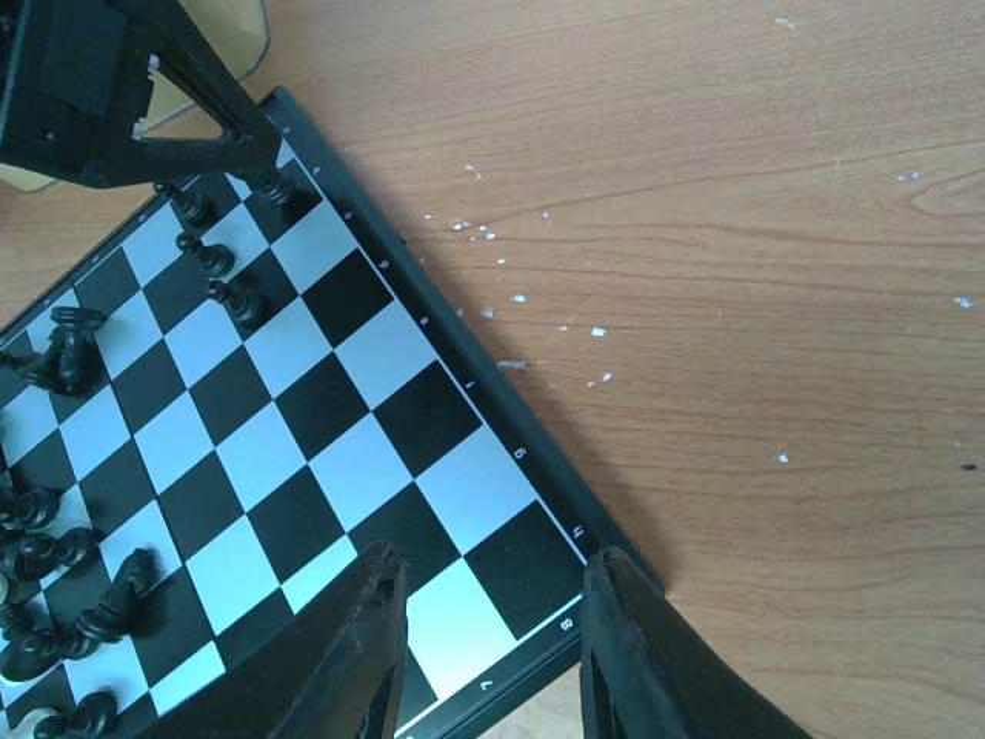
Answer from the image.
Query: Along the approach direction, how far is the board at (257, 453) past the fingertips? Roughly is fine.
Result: Approximately 12cm.
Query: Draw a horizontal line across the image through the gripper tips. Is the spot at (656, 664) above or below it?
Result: Below.
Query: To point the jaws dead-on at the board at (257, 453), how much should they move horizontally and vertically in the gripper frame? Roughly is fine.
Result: Left by 9cm / down by 7cm.
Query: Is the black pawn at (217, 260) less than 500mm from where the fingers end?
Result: Yes.
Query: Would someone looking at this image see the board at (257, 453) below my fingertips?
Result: No.
